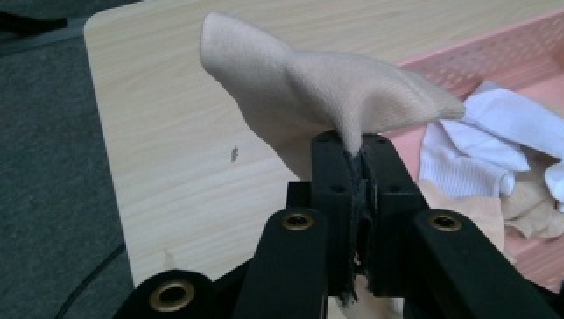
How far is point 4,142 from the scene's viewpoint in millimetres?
1102

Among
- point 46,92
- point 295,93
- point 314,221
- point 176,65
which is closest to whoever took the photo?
point 314,221

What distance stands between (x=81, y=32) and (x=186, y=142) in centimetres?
108.3

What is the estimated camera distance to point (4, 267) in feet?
3.21

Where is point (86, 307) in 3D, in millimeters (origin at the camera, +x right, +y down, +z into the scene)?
(-450, 342, 935)

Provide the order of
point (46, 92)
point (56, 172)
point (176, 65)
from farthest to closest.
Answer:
1. point (46, 92)
2. point (56, 172)
3. point (176, 65)

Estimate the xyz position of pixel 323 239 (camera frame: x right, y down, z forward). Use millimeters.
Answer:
(8, 14, 68)

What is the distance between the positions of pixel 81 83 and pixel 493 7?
1121mm

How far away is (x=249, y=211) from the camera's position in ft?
1.14

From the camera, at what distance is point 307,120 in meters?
0.14

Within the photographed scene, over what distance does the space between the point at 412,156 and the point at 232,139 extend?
0.18m

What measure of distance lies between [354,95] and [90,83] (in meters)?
1.23

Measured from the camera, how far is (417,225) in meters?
0.07

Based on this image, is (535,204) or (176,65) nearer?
(535,204)

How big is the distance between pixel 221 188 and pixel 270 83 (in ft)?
0.78

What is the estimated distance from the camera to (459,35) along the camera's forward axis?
41.6 centimetres

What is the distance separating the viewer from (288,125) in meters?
0.16

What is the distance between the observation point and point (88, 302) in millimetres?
939

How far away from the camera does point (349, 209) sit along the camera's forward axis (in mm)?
83

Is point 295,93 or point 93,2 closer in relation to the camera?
point 295,93

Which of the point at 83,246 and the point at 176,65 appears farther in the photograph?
the point at 83,246

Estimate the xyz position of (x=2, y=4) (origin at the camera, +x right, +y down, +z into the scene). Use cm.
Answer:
(-90.7, -50.8, 129.7)

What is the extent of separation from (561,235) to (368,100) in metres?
0.32
